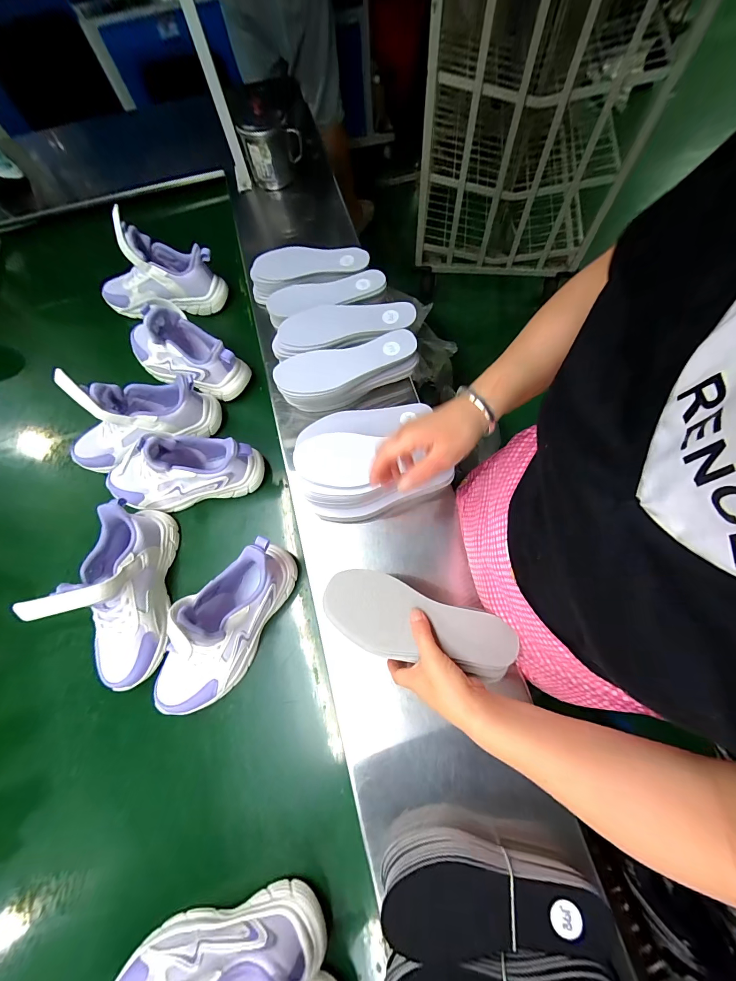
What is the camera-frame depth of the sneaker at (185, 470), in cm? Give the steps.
Opposite edges: (108, 474), (264, 479)
Actual size parallel to the image plane ≈ 22.8 cm
Size in pixels = √((264 − 108)² + (479 − 474)²) = 156 px
Focal length ≈ 350 px
Depth = focal length × actual size ÷ size in pixels = 350 × 22.8 ÷ 156 = 51.2 cm
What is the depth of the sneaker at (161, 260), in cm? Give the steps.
Opposite edges: (102, 288), (228, 288)
Actual size parallel to the image plane ≈ 23.5 cm
Size in pixels = 228 − 102 = 126 px
Depth = focal length × actual size ÷ size in pixels = 350 × 23.5 ÷ 126 = 65.3 cm
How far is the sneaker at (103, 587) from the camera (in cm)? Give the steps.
Opposite edges: (110, 501), (124, 691)
Actual size parallel to the image plane ≈ 24.6 cm
Size in pixels = √((124 − 110)² + (691 − 501)²) = 191 px
Depth = focal length × actual size ÷ size in pixels = 350 × 24.6 ÷ 191 = 45.1 cm
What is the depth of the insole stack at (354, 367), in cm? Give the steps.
Opposite edges: (277, 390), (418, 355)
Actual size parallel to the image plane ≈ 23.4 cm
Size in pixels = √((418 − 277)² + (390 − 355)²) = 145 px
Depth = focal length × actual size ÷ size in pixels = 350 × 23.4 ÷ 145 = 56.5 cm
